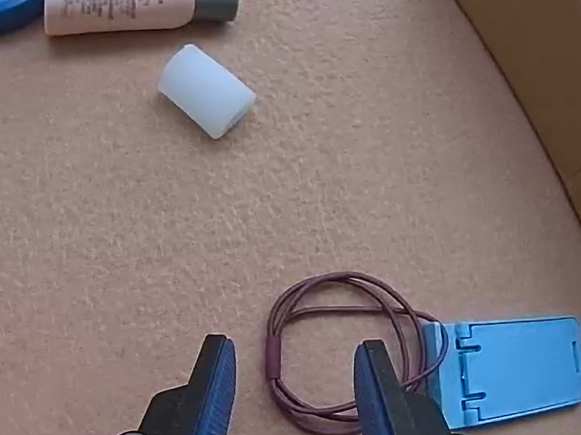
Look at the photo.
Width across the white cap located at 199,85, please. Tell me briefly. The real-world width of the white cap located at 199,85 is close to 2 centimeters.
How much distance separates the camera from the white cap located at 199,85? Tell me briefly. The white cap located at 199,85 is at a depth of 15 centimeters.
